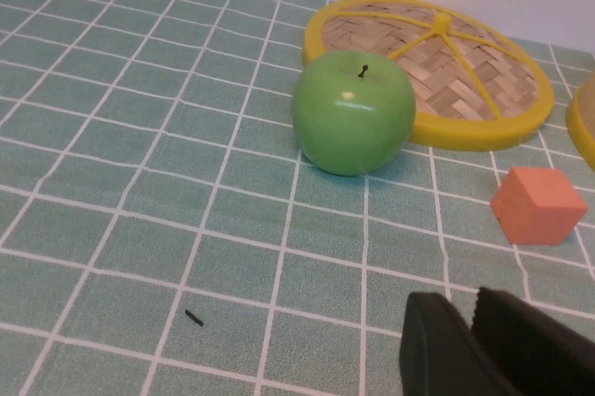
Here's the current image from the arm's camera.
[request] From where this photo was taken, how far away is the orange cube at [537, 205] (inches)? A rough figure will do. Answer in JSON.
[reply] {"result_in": 12}
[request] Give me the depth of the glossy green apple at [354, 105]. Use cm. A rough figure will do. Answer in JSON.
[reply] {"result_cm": 29}
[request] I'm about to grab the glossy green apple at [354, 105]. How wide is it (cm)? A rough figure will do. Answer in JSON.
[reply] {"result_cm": 7}
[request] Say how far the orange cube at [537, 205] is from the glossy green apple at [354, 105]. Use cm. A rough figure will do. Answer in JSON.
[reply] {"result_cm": 12}
